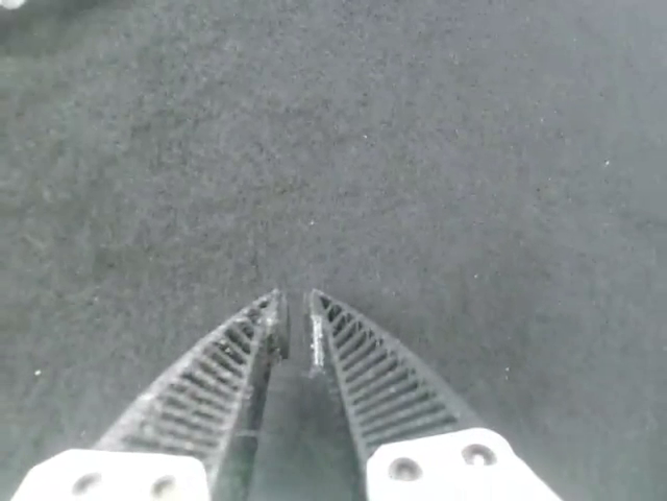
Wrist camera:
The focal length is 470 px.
Are the camera and the spot at (342, 88) less than 9cm apart? Answer yes or no.
No.
What's the camera depth reading for the spot at (47, 184) in centimeters?
The camera sees the spot at (47, 184) at a depth of 14.7cm.
Can you estimate how far the spot at (155, 102) is from the spot at (127, 349) in centimeters?
The spot at (127, 349) and the spot at (155, 102) sit about 8.3cm from each other.
I need to know: is the spot at (286, 95) over 31cm from the camera? Answer yes or no.
No.
What's the distance to the spot at (26, 188) from the camera position in centimeters?
The picture puts the spot at (26, 188) at a depth of 14.5cm.
Estimate depth: the spot at (155, 102). (Unit: centimeters)
The distance from the camera to the spot at (155, 102) is 16.4cm.
